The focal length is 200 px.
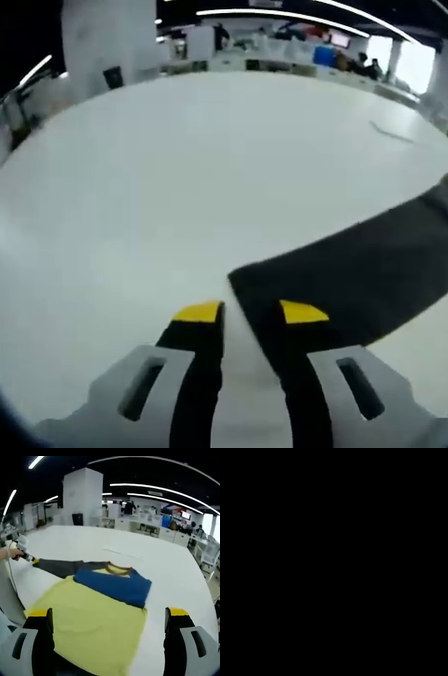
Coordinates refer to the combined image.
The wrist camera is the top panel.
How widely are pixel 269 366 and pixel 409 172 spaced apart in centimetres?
34.9

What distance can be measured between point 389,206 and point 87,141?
0.543 meters

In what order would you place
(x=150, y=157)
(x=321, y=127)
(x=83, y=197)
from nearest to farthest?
(x=83, y=197) < (x=150, y=157) < (x=321, y=127)

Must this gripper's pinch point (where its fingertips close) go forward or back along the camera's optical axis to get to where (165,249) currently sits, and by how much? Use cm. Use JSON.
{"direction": "forward", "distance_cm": 3.2}

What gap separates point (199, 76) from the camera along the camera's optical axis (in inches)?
25.31

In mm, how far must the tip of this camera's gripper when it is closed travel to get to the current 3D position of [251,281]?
10

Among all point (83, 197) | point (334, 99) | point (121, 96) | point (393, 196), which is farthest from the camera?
point (121, 96)

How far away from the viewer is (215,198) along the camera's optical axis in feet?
0.623

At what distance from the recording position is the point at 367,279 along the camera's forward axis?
0.394 feet

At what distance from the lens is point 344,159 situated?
22.6 cm

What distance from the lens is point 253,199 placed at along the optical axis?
18.6 cm

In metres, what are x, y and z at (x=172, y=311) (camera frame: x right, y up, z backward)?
(-0.037, -0.061, -0.125)

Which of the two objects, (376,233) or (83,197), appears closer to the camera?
(376,233)

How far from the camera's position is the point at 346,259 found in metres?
0.134

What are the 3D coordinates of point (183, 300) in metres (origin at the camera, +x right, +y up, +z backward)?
(-0.030, -0.053, -0.131)

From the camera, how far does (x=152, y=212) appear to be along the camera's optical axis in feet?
0.605

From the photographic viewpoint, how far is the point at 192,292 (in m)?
0.134

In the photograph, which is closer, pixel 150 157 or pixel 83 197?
pixel 83 197

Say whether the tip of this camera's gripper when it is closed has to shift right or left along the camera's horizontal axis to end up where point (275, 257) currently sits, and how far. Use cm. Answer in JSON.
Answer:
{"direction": "right", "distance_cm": 2.5}

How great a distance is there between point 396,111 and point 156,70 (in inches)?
104.64

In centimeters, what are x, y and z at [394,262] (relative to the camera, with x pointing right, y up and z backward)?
(14.8, -3.7, -12.4)

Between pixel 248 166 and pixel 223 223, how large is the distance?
3.40 inches

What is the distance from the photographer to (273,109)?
34.1 centimetres

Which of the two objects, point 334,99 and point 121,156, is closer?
point 121,156

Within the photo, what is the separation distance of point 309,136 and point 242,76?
0.527 meters

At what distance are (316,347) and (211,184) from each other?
0.176 metres

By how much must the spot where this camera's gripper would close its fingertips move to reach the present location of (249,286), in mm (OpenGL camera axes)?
(3, 3, -5)
